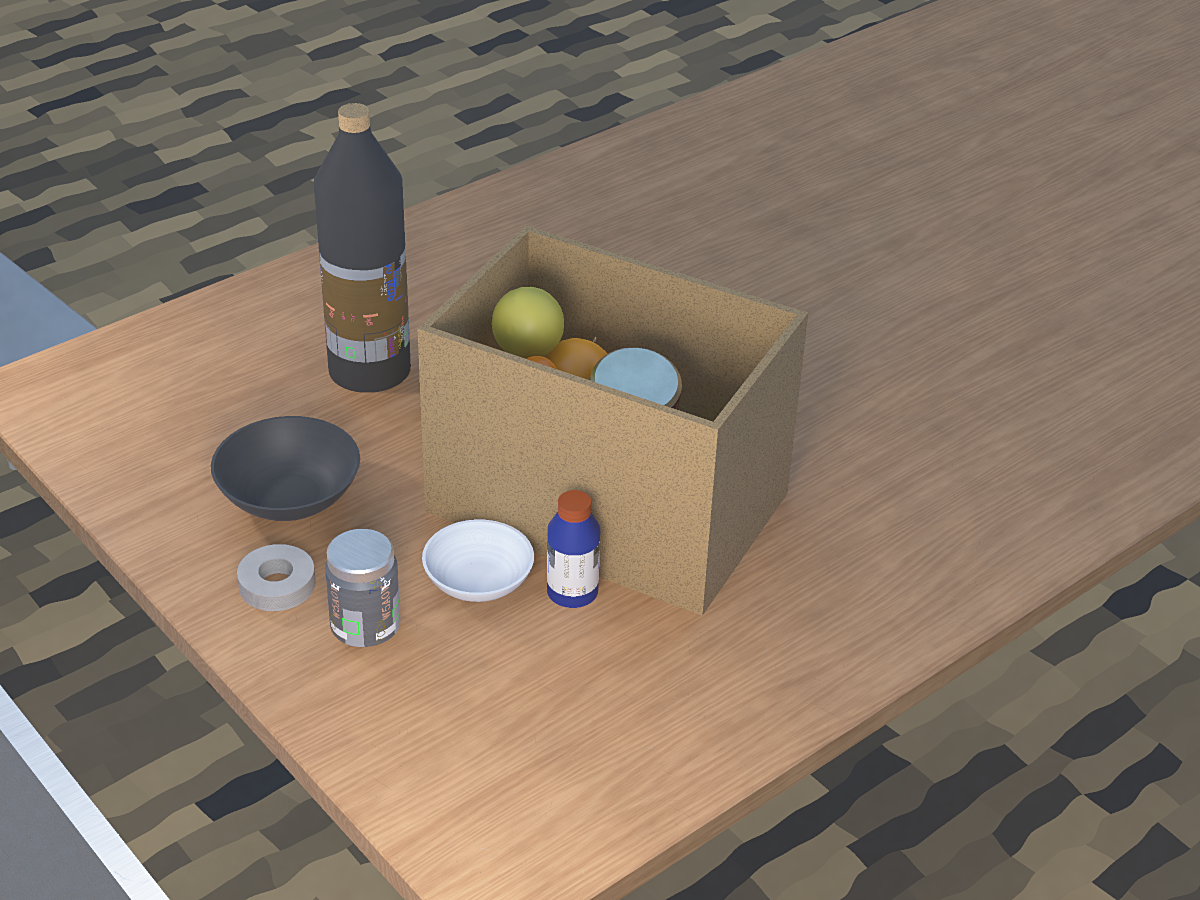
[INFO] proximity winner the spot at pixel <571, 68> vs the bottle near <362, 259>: The bottle near <362, 259>
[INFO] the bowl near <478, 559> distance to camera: 1.81 m
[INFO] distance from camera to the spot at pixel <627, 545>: 1.76 m
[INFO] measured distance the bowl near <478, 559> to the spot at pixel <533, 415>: 0.17 m
